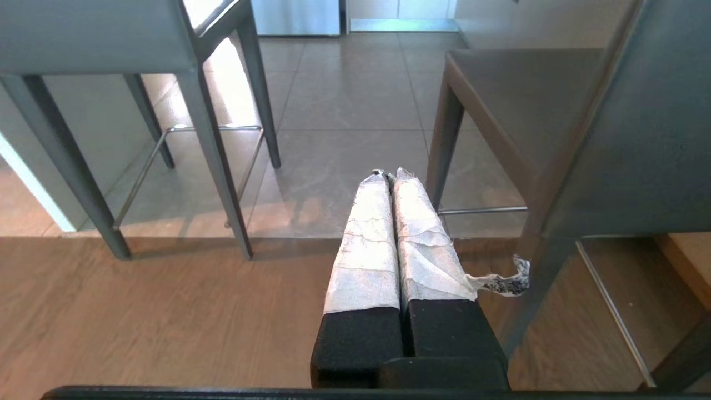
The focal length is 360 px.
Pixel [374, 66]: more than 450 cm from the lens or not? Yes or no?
no
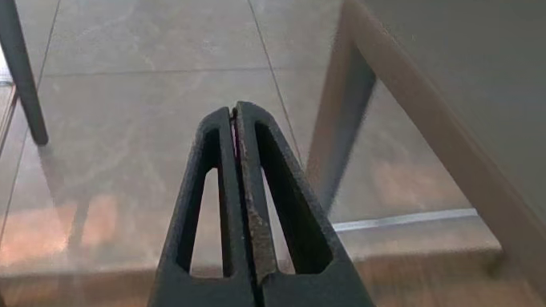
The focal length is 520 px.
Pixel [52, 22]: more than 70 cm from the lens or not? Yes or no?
yes
